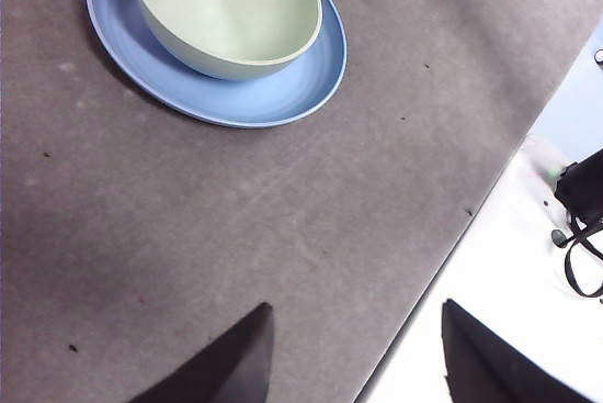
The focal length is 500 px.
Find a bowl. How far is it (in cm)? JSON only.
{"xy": [230, 0], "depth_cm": 42.9}
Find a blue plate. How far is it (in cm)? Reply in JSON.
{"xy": [283, 97], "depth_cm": 40.8}
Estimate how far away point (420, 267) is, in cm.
40.7
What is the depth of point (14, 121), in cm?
31.4
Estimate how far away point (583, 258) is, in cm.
49.9
